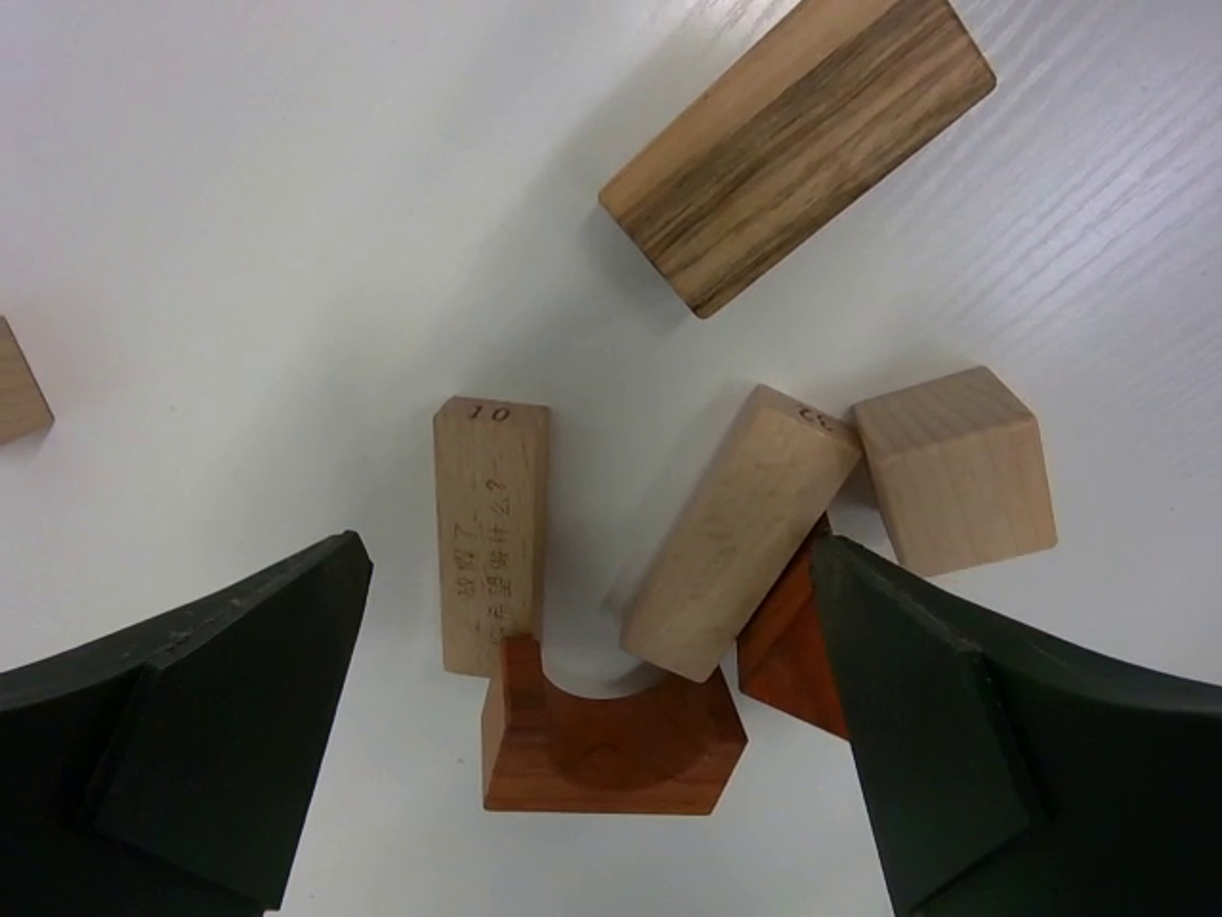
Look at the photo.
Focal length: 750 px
After an up-down flip of the picture, where would the small tan cube at 951,444 sit relative to the reddish-brown arch block at 659,749: right or left? right
To narrow the gap between the reddish-brown arch block at 659,749 and the small tan cube at 951,444 by nudging only the small tan cube at 951,444, which side of the small tan cube at 951,444 do you touch, left or right, in the camera's view? right
